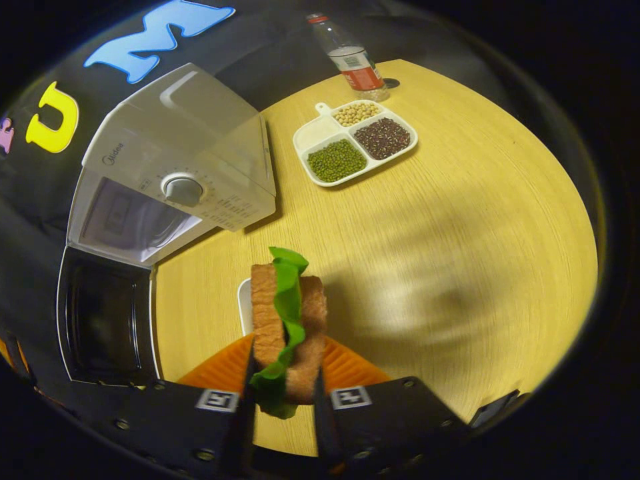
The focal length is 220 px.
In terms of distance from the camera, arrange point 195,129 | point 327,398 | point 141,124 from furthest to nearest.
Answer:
1. point 195,129
2. point 141,124
3. point 327,398

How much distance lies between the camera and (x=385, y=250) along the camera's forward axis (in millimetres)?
214

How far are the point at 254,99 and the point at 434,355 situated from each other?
0.649m

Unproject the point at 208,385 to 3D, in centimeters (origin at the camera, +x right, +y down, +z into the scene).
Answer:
(-4.5, 7.4, 6.4)

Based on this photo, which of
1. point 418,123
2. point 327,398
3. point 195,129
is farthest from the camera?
point 418,123

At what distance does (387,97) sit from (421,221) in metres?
0.264

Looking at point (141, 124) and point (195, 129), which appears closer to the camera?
point (141, 124)

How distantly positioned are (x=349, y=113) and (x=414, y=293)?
29.0 cm

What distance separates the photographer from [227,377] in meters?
0.074

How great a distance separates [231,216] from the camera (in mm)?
255

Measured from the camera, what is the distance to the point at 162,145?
0.407 feet

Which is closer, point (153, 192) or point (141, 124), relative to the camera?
point (141, 124)

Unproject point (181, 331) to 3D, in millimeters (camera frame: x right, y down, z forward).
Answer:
(-265, 209, 318)

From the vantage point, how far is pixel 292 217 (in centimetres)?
28.2

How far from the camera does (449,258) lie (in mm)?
182

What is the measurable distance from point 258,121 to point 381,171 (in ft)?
0.901

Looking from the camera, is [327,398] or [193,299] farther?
[193,299]

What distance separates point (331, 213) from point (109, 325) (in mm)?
587

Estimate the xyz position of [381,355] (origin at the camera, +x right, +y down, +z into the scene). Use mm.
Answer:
(67, 127, 177)

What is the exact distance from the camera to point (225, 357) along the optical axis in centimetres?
9.1

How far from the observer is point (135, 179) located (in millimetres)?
140

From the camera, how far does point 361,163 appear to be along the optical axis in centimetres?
24.3

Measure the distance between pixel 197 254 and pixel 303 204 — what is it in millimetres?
237
